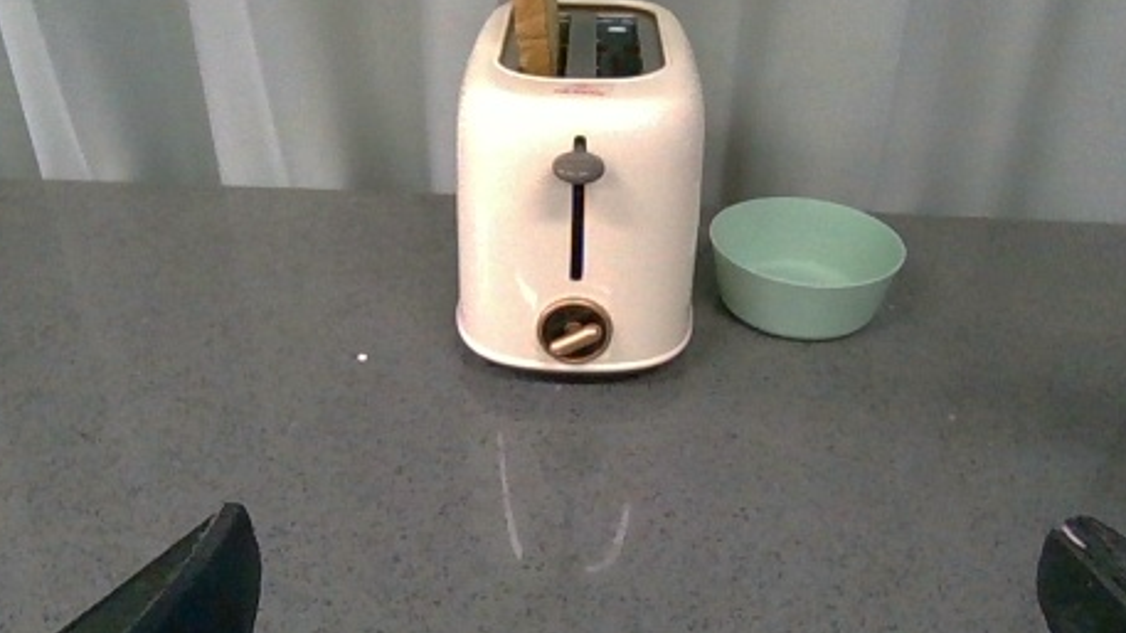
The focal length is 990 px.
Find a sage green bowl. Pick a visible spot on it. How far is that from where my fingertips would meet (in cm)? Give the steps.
Where the fingertips would meet: at (639, 546), depth ≈ 10.2 cm
Sage green bowl: at (804, 264), depth ≈ 66.8 cm
Ahead = object depth - fingertip depth = 66.8 - 10.2 = 56.6 cm
Right of the fingertips ≈ 16.1 cm
Down from the fingertips ≈ -7.2 cm
Straight-line distance = sqrt(ahead^2 + right^2 + down^2) = sqrt(56.6^2 + 16.1^2 + (-7.2)^2) = 59.3 cm
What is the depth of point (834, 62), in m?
0.699
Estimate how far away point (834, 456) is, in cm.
50.3
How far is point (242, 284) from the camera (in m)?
0.657
